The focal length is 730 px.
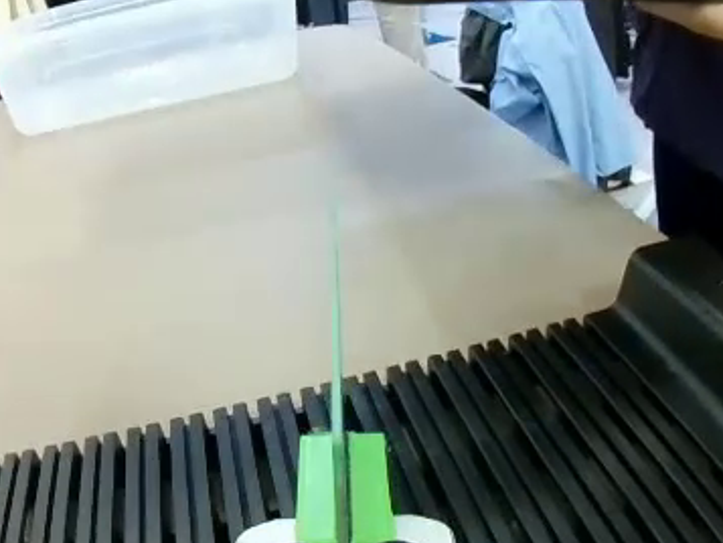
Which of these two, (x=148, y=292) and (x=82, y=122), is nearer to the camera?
(x=148, y=292)

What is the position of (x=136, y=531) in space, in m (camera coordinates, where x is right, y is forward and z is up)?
(-0.070, 0.212, -0.082)

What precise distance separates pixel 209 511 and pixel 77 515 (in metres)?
0.049

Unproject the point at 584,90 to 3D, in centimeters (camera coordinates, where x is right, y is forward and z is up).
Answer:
(59.8, 186.0, 48.4)

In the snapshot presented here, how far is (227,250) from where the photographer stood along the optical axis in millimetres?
398

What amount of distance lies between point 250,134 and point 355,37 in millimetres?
349

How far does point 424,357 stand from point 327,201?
0.574 ft

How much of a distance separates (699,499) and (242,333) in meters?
0.204

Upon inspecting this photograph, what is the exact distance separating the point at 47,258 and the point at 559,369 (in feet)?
1.031

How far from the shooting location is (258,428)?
0.257 meters

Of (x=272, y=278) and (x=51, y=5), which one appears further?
(x=51, y=5)

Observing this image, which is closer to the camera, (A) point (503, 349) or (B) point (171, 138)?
(A) point (503, 349)

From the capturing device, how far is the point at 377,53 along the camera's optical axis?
77.0cm

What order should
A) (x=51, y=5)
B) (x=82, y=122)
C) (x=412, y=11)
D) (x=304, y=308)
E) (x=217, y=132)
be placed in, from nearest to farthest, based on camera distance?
(x=304, y=308) → (x=217, y=132) → (x=82, y=122) → (x=51, y=5) → (x=412, y=11)

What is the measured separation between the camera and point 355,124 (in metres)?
0.565

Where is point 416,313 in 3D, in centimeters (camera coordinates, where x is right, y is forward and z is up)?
(2.4, 32.2, -1.8)

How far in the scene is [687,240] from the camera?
0.894 ft

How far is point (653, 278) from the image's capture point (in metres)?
0.259

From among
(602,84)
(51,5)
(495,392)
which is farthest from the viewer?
(602,84)

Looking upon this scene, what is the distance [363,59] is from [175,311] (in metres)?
0.484

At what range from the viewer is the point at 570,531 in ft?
0.650

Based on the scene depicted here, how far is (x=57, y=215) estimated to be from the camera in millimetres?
480

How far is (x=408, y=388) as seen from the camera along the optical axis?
0.263 m
